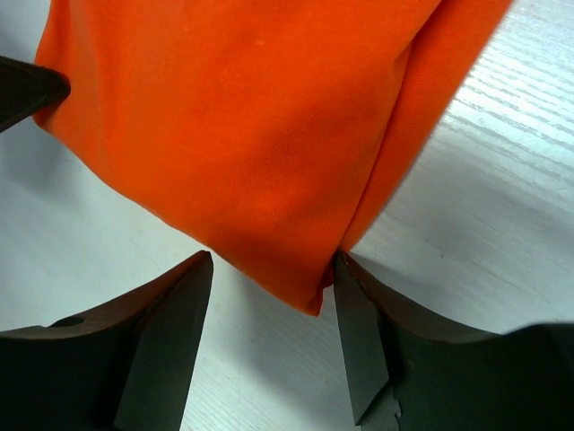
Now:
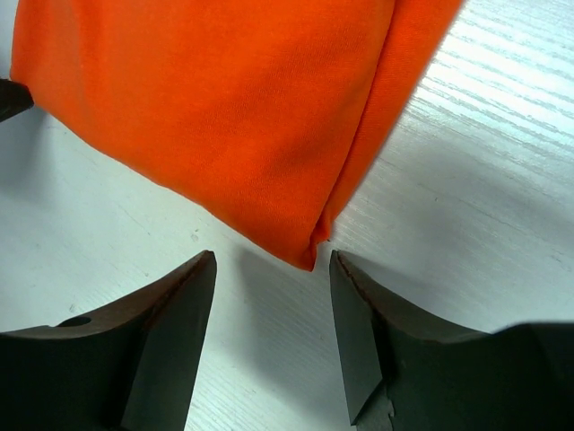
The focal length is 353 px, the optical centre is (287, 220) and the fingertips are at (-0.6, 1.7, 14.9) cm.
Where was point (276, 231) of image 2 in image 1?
[286, 281]
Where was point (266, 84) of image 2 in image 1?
[280, 145]
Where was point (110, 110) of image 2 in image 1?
[127, 152]
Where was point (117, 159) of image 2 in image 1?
[131, 199]
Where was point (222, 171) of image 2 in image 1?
[234, 222]
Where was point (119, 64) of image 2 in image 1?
[136, 108]
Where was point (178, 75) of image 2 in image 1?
[194, 129]
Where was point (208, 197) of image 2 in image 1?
[219, 244]
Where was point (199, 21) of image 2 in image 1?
[216, 79]
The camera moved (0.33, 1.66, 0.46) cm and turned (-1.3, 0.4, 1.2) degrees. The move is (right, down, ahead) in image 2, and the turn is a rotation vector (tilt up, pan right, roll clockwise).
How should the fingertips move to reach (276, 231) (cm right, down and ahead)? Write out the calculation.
Match in image 1: (286, 281)
Lens distortion: small
Corrected for the turn = (286, 281) rotated by (1.3, -0.4, -1.2) degrees = (285, 273)
Shift in y = 273 − 231 = 42 px
Pixels from centre = 273 − 220 = 53 px
Depth = (focal length × move down − pixels from centre × move ahead) / shift = (353 × 1.66 − 53 × 0.46) / 42 = (585.98 − 24.38) / 42 = 561.6 / 42 = 13.4 cm
Right of the camera = (x − centre x) × depth / focal length = (276 − 287) × 13.4 / 353 = -0.4 cm
Down from the camera = (y − centre y) × depth / focal length = (231 − 220) × 13.4 / 353 = 0.4 cm
From the fingertips = (right, down, depth) − fingertips = (-0.4, 0.4, 13.4) − (-0.6, 1.7, 14.9) = (0.2, -1.3, -1.5) cm
Would closing now pinch that exact spot? no
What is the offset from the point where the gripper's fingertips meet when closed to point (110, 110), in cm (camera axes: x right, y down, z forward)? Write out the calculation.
Match in image 1: (127, 152)
Lens distortion: small
Corrected for the turn = (127, 152) rotated by (1.3, -0.4, -1.2) degrees = (122, 147)
Shift in y = 147 − 110 = 37 px
Pixels from centre = 147 − 220 = -73 px
Depth = (focal length × move down − pixels from centre × move ahead) / shift = (353 × 1.66 − (-73) × 0.46) / 37 = (585.98 − (-33.58)) / 37 = 619.56 / 37 = 16.7 cm
Right of the camera = (x − centre x) × depth / focal length = (110 − 287) × 16.7 / 353 = -8.4 cm
Down from the camera = (y − centre y) × depth / focal length = (110 − 220) × 16.7 / 353 = -5.2 cm
From the fingertips = (right, down, depth) − fingertips = (-8.4, -5.2, 16.7) − (-0.6, 1.7, 14.9) = (-7.8, -6.9, 1.8) cm
Would closing now pinch that exact spot? no
